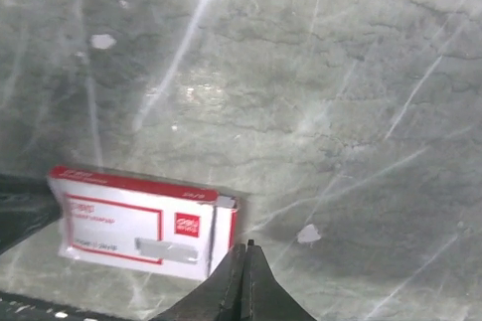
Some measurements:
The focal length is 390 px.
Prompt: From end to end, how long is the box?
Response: I'd put the box at 7.3 cm.

